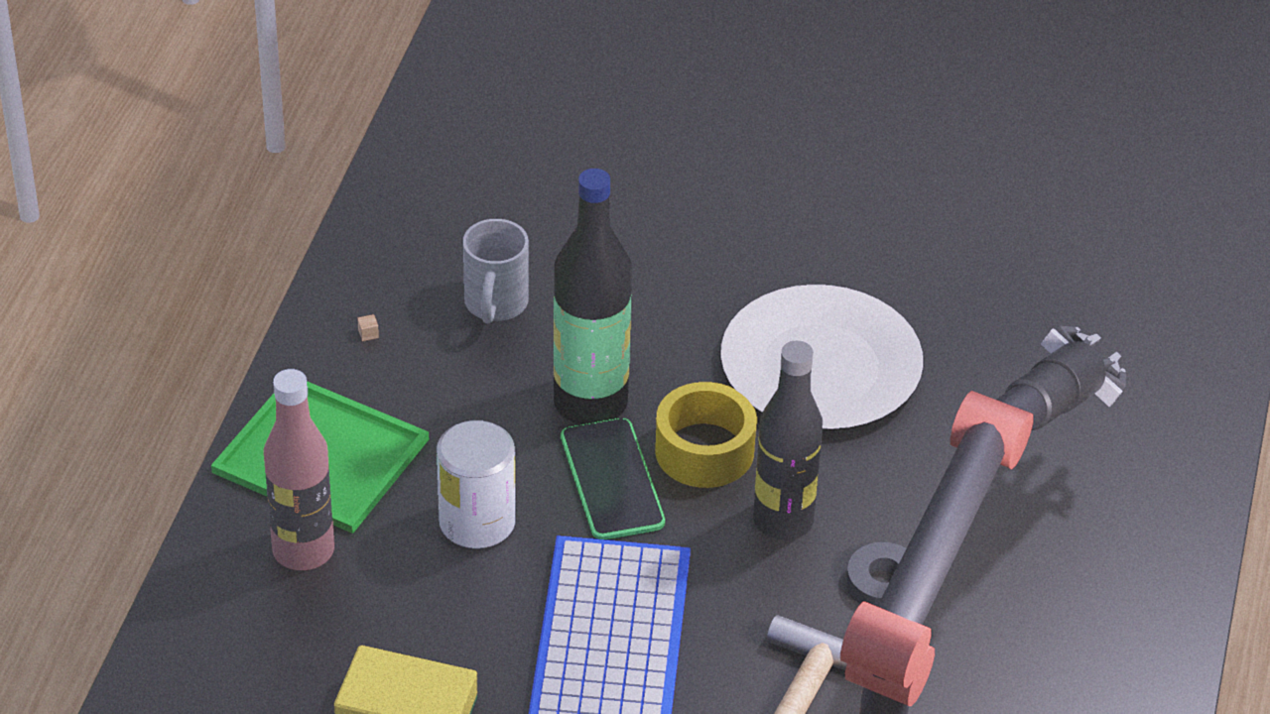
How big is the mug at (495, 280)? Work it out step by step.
True size ≈ 10.5 cm
Opposite edges: (494, 219), (497, 320)
Size in the image = √((497 − 494)² + (320 − 219)²) = 101 px
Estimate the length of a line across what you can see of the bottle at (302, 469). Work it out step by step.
True size ≈ 6.0 cm
Opposite edges: (265, 472), (329, 467)
Size in the image = √((329 − 265)² + (472 − 467)²) = 64 px
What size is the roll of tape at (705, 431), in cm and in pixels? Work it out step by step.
True size ≈ 10.9 cm
Opposite edges: (703, 487), (707, 383)
Size in the image = √((707 − 703)² + (487 − 383)²) = 104 px
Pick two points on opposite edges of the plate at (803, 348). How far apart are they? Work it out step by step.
True size ≈ 20.5 cm
Opposite edges: (727, 327), (917, 381)
Size in the image = √((917 − 727)² + (381 − 327)²) = 198 px
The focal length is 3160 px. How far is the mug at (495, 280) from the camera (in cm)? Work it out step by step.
Depth = focal length × true size ÷ size in the image = 3160 × 10.5 ÷ 101 = 328.5 cm
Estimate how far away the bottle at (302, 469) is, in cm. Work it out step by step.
Depth = focal length × true size ÷ size in the image = 3160 × 6.0 ÷ 64 = 296.2 cm
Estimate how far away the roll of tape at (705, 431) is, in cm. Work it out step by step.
Depth = focal length × true size ÷ size in the image = 3160 × 10.9 ÷ 104 = 331.2 cm
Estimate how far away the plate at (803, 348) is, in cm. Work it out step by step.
Depth = focal length × true size ÷ size in the image = 3160 × 20.5 ÷ 198 = 327.2 cm
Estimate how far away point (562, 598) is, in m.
3.000
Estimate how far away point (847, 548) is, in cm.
307.5
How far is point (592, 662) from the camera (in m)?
2.946
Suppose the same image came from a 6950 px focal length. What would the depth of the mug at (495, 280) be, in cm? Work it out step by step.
Depth = focal length × true size ÷ size in the image = 6950 × 10.5 ÷ 101 = 722.5 cm
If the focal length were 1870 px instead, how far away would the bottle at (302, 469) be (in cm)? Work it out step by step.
Depth = focal length × true size ÷ size in the image = 1870 × 6.0 ÷ 64 = 175.3 cm
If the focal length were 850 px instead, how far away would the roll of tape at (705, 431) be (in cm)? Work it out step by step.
Depth = focal length × true size ÷ size in the image = 850 × 10.9 ÷ 104 = 89.1 cm
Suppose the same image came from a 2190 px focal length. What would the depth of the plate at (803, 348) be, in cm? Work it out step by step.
Depth = focal length × true size ÷ size in the image = 2190 × 20.5 ÷ 198 = 226.7 cm
